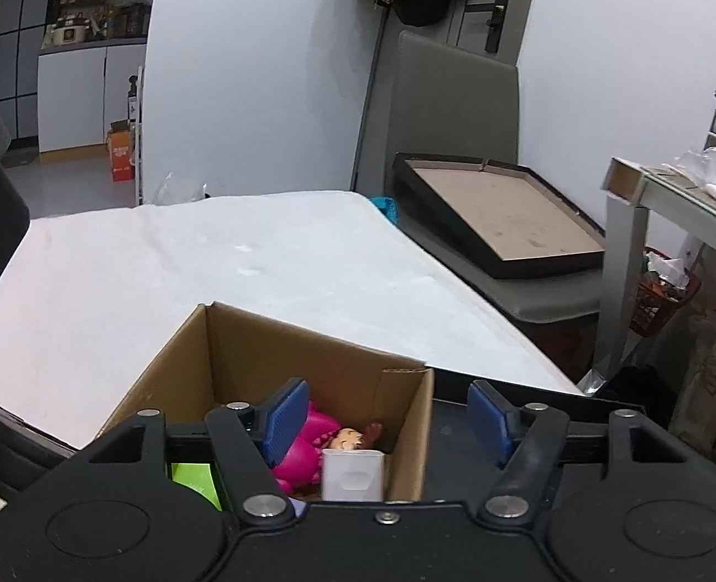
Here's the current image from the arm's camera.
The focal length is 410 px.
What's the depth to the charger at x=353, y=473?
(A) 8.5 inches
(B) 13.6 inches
A
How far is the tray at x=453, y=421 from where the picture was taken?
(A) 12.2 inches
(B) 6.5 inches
A
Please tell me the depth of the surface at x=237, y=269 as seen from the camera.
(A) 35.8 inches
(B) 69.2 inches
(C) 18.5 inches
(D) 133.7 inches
C
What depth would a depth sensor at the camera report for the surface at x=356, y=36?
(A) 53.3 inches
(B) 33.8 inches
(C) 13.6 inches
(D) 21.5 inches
A
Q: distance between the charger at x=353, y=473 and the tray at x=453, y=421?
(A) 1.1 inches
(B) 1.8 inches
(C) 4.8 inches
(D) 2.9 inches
C
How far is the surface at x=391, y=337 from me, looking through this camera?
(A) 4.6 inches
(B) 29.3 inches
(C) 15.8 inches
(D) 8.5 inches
C
